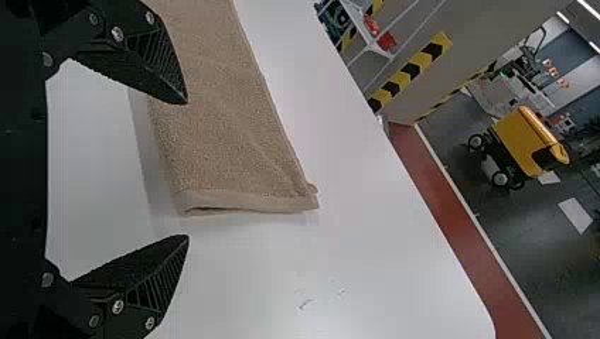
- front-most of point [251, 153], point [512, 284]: Point [251, 153].
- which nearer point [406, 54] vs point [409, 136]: Point [406, 54].
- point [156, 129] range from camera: 0.29 metres.
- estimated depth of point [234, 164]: 0.31 metres.
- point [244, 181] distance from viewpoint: 0.31 metres.
